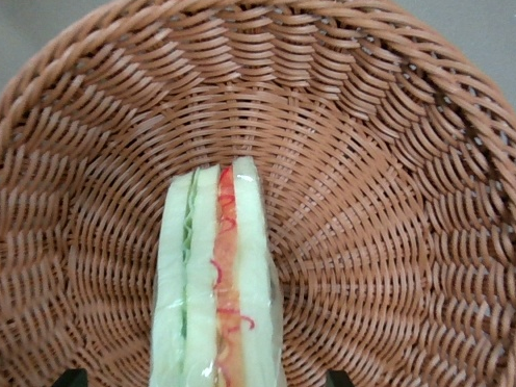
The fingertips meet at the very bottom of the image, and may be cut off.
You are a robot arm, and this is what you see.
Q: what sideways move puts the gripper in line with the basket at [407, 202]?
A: Right by 10.5 cm
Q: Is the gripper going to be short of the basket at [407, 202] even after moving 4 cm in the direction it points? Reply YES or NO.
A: YES
